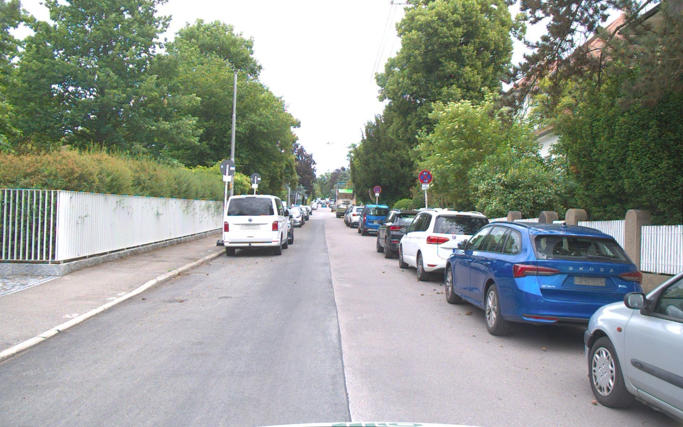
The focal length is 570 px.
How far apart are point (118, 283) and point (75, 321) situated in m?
3.47

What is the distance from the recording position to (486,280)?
8.02 m

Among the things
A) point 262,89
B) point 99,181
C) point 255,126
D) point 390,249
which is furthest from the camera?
point 262,89

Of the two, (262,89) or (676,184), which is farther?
(262,89)

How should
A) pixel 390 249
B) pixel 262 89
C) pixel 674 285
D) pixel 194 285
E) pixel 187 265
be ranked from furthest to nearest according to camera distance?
1. pixel 262 89
2. pixel 390 249
3. pixel 187 265
4. pixel 194 285
5. pixel 674 285

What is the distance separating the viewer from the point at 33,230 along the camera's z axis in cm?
1232

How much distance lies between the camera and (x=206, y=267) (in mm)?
15580

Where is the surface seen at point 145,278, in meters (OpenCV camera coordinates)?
(-4.27, 1.38, 12.18)

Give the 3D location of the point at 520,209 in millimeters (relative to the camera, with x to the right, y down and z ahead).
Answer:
(6166, -25, 20439)

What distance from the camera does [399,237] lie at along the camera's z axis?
18.9 metres

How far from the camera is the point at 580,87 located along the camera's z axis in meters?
15.0

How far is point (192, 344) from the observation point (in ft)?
22.1

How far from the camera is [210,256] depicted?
17669 millimetres

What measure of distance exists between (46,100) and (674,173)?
26200 millimetres

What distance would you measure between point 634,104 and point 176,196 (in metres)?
16.4

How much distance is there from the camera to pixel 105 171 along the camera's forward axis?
1452cm

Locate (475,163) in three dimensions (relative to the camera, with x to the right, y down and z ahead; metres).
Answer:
(5.07, -1.73, 22.59)

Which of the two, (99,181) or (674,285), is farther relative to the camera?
(99,181)

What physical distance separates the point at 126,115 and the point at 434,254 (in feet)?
54.7

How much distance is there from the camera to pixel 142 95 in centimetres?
2464

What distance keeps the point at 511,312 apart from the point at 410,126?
36.3 meters

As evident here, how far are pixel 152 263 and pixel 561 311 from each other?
11.2m
